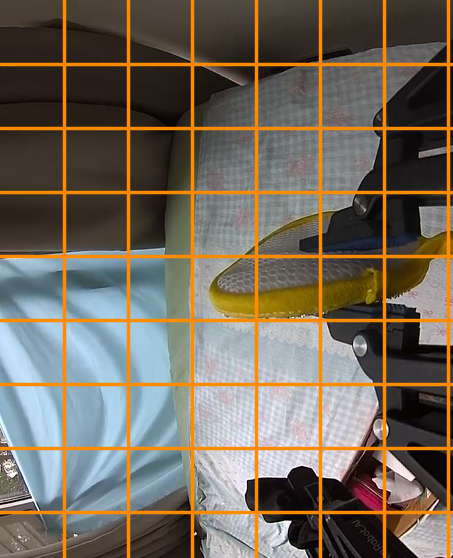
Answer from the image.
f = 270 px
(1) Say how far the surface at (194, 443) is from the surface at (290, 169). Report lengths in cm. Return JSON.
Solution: {"answer_cm": 83.6}
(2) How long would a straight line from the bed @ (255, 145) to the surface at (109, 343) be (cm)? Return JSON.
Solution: {"answer_cm": 79.0}
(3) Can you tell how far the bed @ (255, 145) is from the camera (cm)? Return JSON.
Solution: {"answer_cm": 49.9}
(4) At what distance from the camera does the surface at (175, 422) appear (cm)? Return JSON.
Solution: {"answer_cm": 114.4}
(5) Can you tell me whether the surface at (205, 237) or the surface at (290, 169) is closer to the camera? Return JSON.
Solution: {"answer": "surface at (290, 169)"}
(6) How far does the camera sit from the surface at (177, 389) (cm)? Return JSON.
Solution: {"answer_cm": 80.9}
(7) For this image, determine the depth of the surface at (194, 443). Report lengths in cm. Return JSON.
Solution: {"answer_cm": 77.9}
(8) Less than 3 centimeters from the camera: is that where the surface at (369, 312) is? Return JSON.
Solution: {"answer": false}
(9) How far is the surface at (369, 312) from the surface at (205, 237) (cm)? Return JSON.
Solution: {"answer_cm": 56.4}
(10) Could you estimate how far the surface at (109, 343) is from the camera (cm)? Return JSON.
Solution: {"answer_cm": 89.2}
